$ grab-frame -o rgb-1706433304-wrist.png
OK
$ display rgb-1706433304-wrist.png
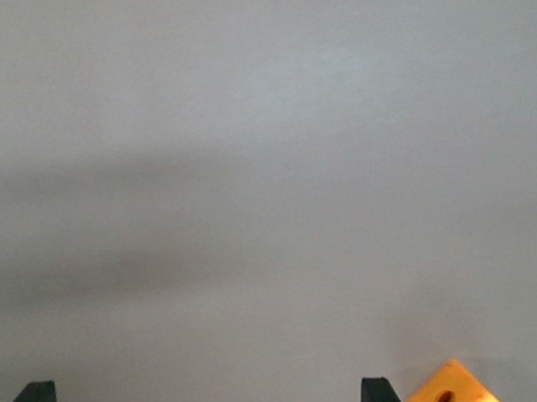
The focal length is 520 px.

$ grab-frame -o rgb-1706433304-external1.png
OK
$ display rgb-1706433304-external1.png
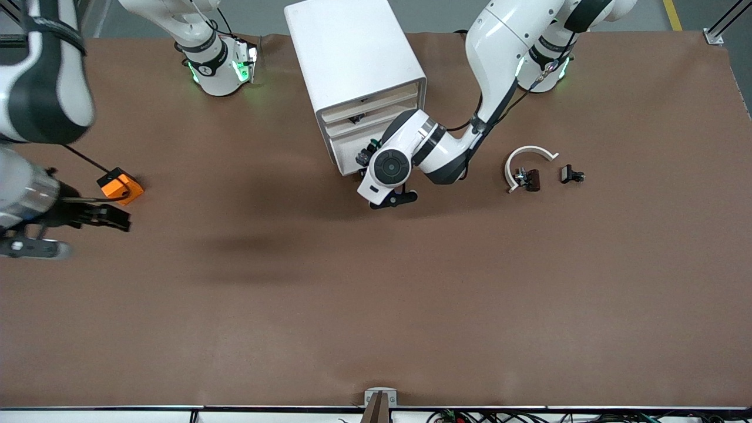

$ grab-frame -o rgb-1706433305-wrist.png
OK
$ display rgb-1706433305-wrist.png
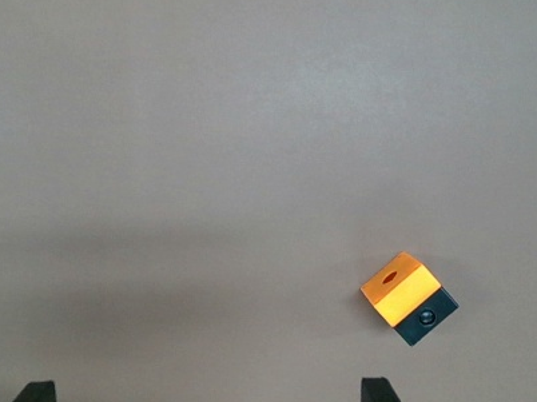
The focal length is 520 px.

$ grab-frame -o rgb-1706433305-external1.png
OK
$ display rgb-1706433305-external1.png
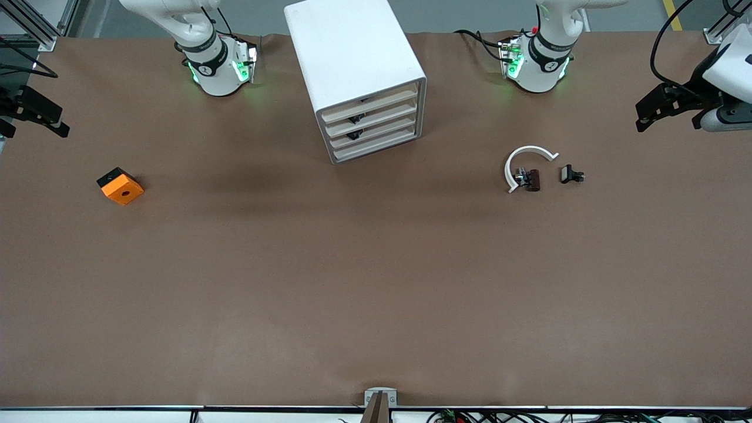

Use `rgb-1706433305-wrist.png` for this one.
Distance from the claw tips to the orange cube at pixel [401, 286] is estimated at 44.5 centimeters.
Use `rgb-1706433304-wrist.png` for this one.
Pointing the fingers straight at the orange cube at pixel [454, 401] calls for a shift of 21.5 centimeters to the right and 17.0 centimeters down.
